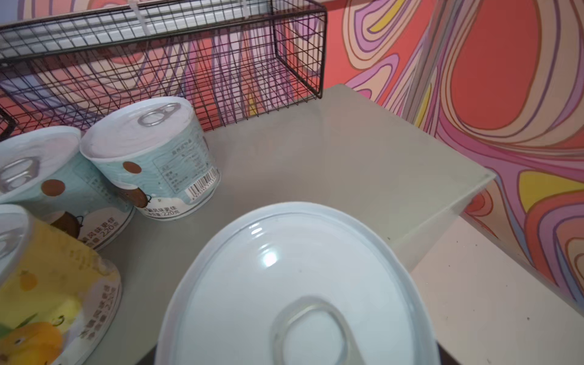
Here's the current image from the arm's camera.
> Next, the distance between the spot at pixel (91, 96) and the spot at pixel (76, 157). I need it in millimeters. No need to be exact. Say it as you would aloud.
Two hundred sixty millimetres
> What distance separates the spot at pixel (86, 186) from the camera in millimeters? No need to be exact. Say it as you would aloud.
One hundred thirty-eight millimetres
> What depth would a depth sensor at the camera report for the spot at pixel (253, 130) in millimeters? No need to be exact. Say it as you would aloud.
Two hundred thirty-seven millimetres
